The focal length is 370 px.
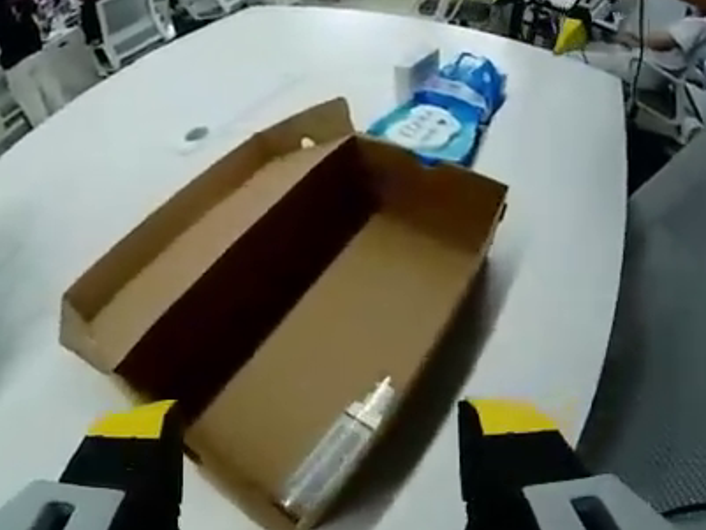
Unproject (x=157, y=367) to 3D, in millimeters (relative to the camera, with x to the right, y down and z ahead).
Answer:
(-135, 74, 229)

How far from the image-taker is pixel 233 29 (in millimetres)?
879

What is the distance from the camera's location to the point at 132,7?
178.3 cm

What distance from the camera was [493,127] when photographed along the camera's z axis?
489mm

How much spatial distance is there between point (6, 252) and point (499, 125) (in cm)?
78.1

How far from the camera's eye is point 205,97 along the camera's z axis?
1.960ft

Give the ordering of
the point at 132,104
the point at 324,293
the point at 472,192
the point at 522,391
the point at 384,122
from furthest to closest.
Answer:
the point at 132,104, the point at 384,122, the point at 324,293, the point at 472,192, the point at 522,391

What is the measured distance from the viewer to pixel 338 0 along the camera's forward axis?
3548mm

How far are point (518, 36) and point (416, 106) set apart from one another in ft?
2.642

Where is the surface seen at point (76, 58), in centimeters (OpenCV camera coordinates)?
(-206.4, -153.5, 190.9)

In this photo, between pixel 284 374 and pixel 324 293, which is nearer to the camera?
pixel 284 374

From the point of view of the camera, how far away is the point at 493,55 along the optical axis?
0.665 m

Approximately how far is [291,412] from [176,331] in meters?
0.106

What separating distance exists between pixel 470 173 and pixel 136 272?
33.4 cm

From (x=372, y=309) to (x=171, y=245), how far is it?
0.725 ft

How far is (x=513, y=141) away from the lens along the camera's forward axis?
1.536ft

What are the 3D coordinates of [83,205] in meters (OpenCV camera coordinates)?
(-0.392, -0.083, 0.437)

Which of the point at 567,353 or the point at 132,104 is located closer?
the point at 567,353

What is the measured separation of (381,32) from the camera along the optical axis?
0.755 metres

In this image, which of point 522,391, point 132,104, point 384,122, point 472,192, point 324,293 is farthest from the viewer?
point 132,104

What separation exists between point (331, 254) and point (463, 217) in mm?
129

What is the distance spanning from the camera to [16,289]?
1.137ft

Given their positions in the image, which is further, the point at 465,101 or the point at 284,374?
the point at 465,101
